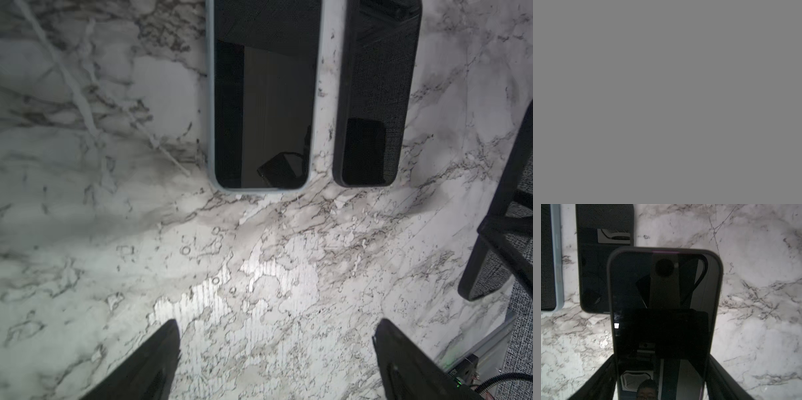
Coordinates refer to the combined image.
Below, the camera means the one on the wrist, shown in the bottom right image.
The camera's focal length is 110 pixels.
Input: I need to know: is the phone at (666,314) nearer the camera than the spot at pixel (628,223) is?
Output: Yep.
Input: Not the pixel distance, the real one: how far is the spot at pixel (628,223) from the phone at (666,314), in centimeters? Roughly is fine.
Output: The distance is about 13 cm.
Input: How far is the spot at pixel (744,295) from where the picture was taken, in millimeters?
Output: I'd say 187 mm.
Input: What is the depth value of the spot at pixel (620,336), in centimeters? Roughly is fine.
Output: Approximately 8 cm.
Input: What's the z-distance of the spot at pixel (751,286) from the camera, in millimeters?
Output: About 186 mm.
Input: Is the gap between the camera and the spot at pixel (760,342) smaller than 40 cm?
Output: Yep.
